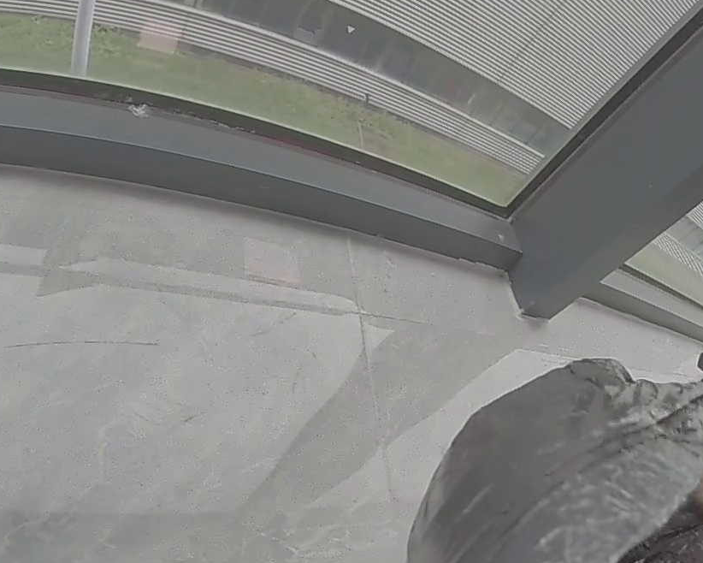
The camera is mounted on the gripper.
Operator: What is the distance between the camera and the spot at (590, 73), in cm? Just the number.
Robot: 49.7
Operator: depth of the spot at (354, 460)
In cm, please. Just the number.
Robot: 35.9
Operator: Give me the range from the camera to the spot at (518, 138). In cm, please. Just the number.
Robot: 57.3
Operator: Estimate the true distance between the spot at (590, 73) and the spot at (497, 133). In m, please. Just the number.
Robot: 0.142
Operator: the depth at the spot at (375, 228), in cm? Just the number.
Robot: 54.9
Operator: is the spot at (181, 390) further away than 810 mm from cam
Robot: No.
